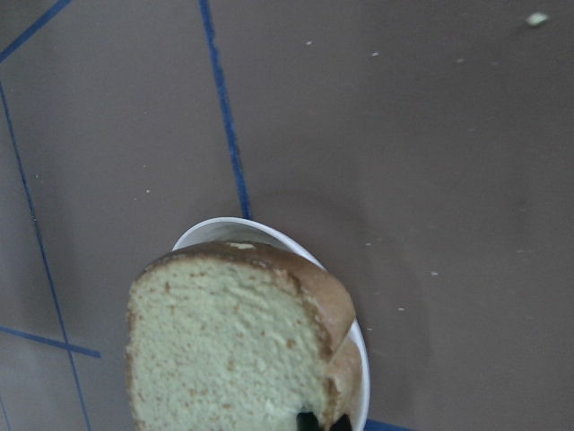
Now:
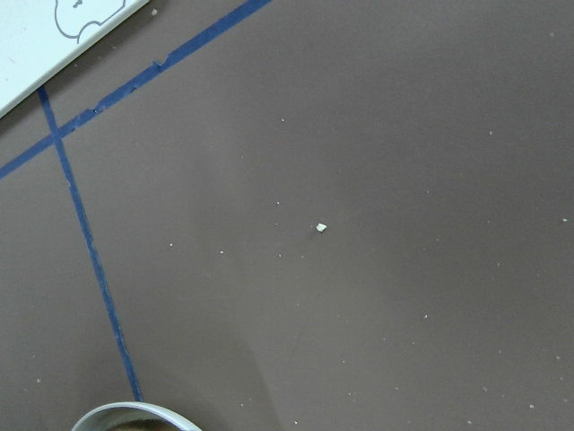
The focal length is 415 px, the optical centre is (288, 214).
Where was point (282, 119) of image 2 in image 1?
out of view
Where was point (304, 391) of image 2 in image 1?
[451, 236]
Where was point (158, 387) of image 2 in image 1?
[271, 211]
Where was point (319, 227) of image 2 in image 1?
[532, 20]
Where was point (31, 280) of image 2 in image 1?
[146, 84]
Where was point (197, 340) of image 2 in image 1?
[325, 164]
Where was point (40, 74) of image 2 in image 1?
out of view
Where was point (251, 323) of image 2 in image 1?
[398, 149]
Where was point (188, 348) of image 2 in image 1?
[312, 173]
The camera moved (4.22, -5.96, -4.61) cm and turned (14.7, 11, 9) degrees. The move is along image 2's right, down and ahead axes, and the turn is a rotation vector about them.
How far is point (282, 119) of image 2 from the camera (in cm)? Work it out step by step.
In image 1: out of view, so can't triangulate
Estimated depth ≈ 28.3 cm
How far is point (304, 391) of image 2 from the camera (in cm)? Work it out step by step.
In image 1: (451, 236)
Lens distortion: small
Without the rotation = (451, 236) rotated by (-14.7, -11, -9) degrees = (379, 322)
Parallax in x = 379 - 304 = 75 px
Pixels from centre = 379 - 288 = 91 px
Depth = (focal length × move right - pixels from centre × move ahead) / parallax = (415 × 4.22 - 91 × (-4.61)) / 75 = (1751.3 - (-419.51)) / 75 = 2170.81 / 75 = 28.9 cm
